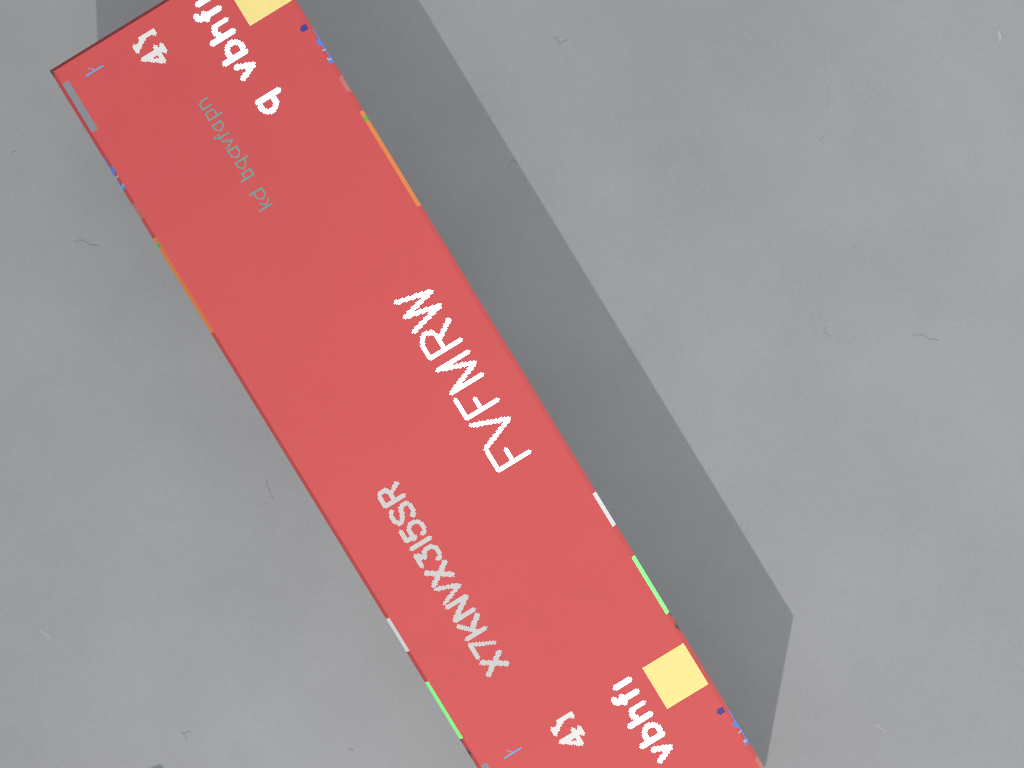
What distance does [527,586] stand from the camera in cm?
29.4

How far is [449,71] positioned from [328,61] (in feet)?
0.14

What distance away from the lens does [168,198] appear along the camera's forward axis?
0.960 feet

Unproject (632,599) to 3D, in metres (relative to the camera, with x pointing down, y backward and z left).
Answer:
(0.041, -0.294, -0.023)

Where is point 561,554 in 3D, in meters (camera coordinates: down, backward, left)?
(0.032, -0.294, -0.009)

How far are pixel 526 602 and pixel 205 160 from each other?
10.4cm

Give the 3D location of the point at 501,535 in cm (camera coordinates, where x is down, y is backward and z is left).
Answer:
(2.9, -29.4, 0.2)

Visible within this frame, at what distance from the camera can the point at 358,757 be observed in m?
0.33

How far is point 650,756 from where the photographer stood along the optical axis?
0.29 m

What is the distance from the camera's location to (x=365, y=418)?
0.29m

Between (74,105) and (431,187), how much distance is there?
7.6 cm

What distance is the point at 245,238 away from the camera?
0.29 m

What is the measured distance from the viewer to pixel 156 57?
29.2 cm

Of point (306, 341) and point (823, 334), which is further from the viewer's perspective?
point (823, 334)

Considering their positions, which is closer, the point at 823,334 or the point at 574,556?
the point at 574,556

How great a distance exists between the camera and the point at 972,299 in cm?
32.9

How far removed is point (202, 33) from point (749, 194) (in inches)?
4.64

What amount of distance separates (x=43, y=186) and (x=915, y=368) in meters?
0.19

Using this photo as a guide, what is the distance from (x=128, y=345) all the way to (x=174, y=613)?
2.29 inches

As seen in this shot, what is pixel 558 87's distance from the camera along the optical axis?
329 mm
